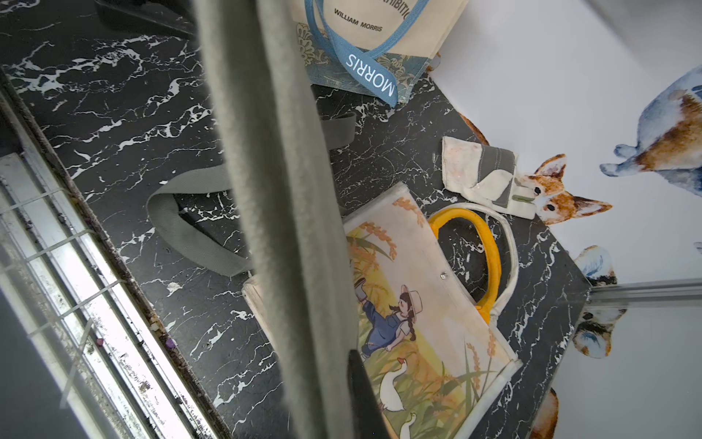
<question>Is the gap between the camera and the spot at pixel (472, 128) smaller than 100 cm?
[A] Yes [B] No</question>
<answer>A</answer>
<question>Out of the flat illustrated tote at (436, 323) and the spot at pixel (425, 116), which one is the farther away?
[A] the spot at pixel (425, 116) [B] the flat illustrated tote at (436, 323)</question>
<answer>A</answer>
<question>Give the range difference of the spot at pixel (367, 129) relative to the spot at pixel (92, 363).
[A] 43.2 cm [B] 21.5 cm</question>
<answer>B</answer>
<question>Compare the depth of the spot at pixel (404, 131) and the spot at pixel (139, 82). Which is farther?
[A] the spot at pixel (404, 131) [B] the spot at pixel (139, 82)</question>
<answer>A</answer>
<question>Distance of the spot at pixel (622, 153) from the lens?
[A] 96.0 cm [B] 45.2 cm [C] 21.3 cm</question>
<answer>B</answer>
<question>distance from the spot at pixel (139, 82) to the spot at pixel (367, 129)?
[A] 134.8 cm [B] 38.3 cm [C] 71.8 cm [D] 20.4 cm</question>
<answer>B</answer>
